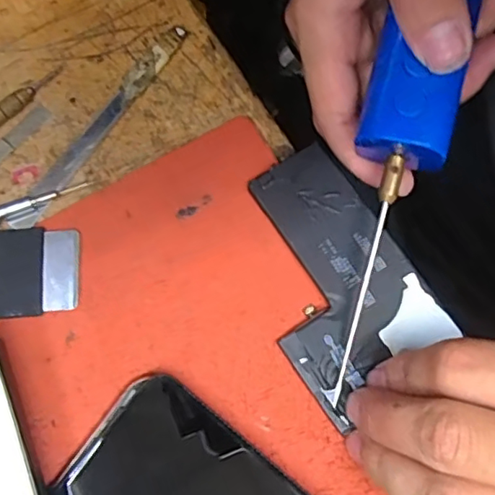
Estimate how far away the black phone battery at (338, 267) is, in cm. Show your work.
Edge pixels: (314, 144), (343, 433)
Physical size ~ 12.3 cm
Size in the image = sqrt((343 - 314)**2 + (433 - 144)**2) = 290 px
Focal length ~ 570 px
Depth = focal length * physical size / size in the image = 570 * 12.3 / 290 = 24.2 cm
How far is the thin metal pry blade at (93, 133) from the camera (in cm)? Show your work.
Edge pixels: (181, 27), (16, 228)
Physical size ~ 12.6 cm
Size in the image = sqrt((181 - 16)**2 + (228 - 27)**2) = 260 px
Depth = focal length * physical size / size in the image = 570 * 12.6 / 260 = 27.6 cm
